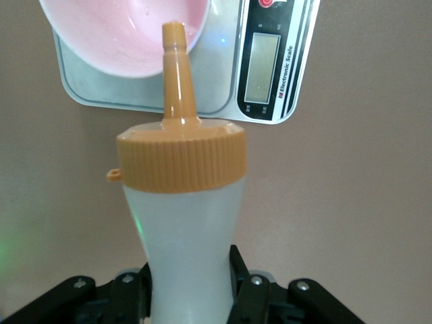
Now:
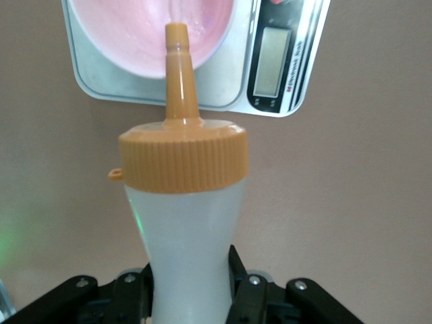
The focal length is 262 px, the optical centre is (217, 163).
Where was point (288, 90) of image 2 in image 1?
[280, 97]
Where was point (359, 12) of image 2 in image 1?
[351, 17]
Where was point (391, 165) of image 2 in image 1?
[390, 175]
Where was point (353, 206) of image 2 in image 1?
[352, 217]
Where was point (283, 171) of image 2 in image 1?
[278, 181]
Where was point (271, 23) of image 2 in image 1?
[260, 29]
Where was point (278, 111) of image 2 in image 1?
[270, 118]
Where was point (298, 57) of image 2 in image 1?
[288, 63]
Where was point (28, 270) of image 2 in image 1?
[18, 282]
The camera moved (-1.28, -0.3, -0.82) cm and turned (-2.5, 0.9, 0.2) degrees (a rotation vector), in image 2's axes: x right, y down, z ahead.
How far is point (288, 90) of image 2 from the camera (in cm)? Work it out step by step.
Match in image 1: (280, 97)
Lens distortion: small
With the camera's turn undone = (280, 97) rotated by (2.5, -0.9, -0.2) degrees = (276, 85)
Disparity in x = 276 - 288 = -12 px
Pixels from centre = 276 - 217 = 59 px
Depth = (focal length · move right - pixels from centre · move ahead) / disparity = (262 · (-1.28) - 59 · (-0.82)) / (-12) = (-335.36 - (-48.38)) / (-12) = -286.98 / (-12) = 23.9 cm
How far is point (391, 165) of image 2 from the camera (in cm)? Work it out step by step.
Match in image 1: (390, 175)
Lens distortion: small
With the camera's turn undone = (390, 175) rotated by (2.5, -0.9, -0.2) degrees = (384, 163)
Disparity in x = 384 - 391 = -7 px, too small to triangulate
Depth by eye ≈ 27.9 cm
